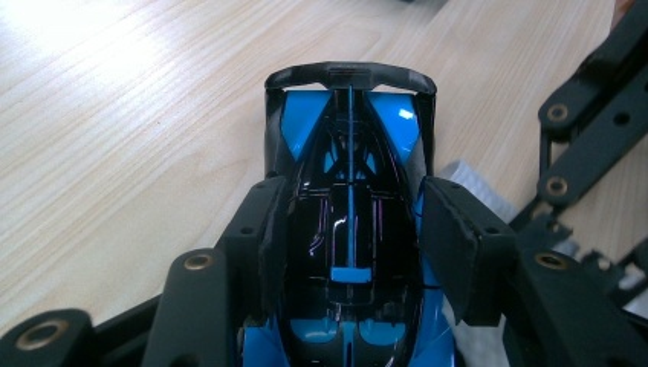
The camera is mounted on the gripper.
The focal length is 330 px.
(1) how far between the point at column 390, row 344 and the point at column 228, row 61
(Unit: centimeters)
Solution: Somewhere around 16.4 cm.
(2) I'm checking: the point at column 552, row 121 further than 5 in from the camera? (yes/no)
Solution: No.
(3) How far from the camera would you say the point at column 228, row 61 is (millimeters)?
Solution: Somewhere near 186 mm.
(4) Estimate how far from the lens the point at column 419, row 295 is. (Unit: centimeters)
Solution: 9.9 cm or so.
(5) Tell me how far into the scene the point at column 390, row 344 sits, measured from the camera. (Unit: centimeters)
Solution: Roughly 9.4 cm.
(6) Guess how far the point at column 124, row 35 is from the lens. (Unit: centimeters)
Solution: It's roughly 19.7 cm from the lens.
